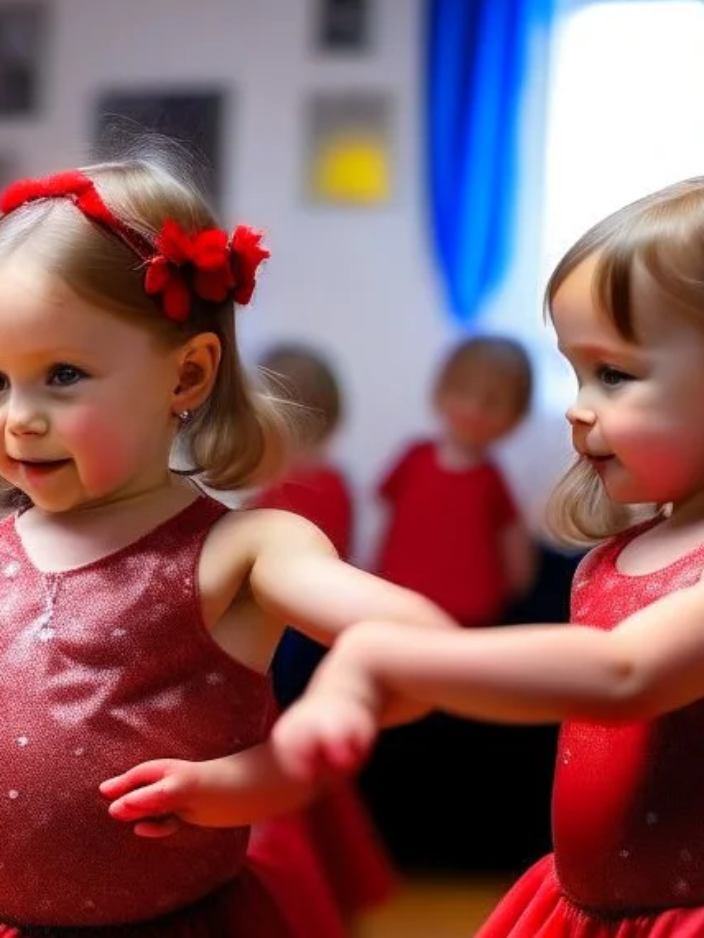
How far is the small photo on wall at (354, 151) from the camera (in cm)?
778.5
